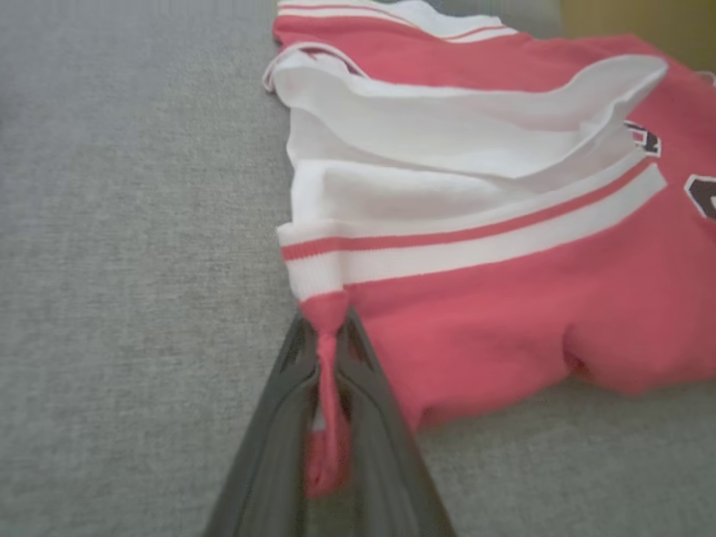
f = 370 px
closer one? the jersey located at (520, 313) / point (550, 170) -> The jersey located at (520, 313).
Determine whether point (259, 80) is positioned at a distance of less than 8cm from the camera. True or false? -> False.
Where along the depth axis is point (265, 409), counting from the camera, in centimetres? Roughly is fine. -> 7cm.
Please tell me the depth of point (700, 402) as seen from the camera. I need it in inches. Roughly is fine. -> 5in.
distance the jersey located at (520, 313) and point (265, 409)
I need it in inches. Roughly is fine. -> 3in.
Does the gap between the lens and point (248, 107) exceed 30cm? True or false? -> False.
